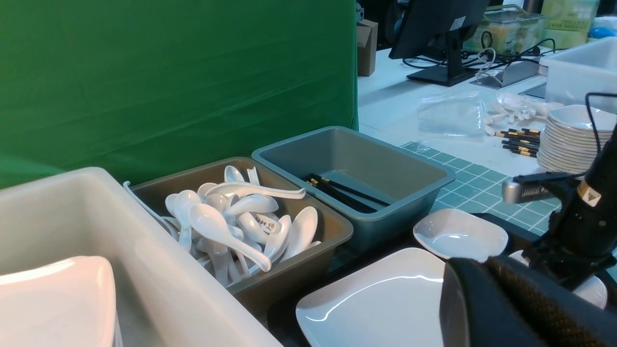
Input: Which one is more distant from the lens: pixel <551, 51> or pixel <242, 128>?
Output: pixel <551, 51>
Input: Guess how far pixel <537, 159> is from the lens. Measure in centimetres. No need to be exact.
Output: 91
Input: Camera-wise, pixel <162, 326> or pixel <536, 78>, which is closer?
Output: pixel <162, 326>
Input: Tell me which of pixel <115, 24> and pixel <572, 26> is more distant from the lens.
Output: pixel <572, 26>
